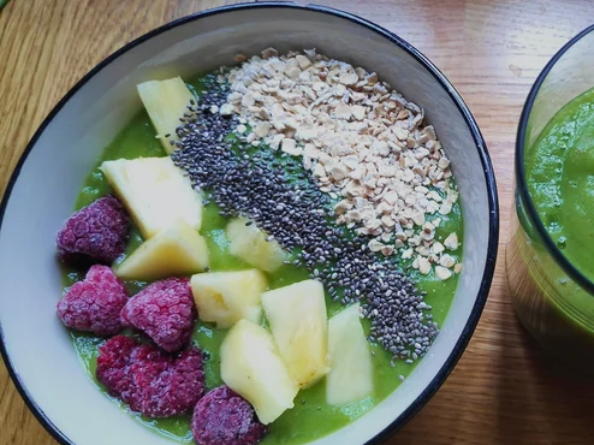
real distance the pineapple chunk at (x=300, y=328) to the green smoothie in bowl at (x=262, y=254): 28 mm.
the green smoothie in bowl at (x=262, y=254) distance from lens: 332 mm.
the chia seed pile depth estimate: 332 mm.
